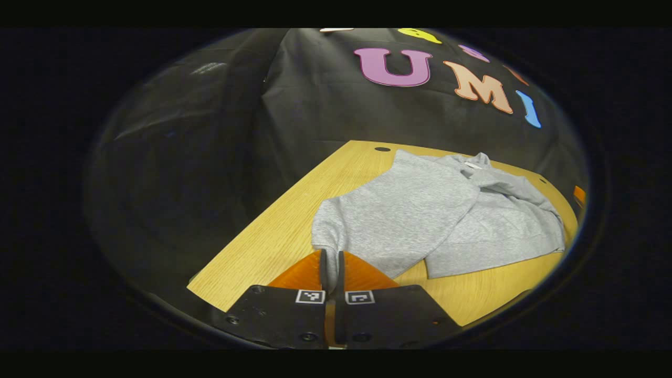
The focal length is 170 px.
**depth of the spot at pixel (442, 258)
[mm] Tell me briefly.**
The depth is 135 mm.

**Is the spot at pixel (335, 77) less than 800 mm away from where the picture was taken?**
yes

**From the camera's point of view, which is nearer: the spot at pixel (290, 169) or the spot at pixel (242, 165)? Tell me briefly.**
Pretty sure it's the spot at pixel (242, 165).

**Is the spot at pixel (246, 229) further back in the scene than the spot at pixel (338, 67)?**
no

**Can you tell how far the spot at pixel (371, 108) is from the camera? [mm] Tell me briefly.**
556 mm, roughly.

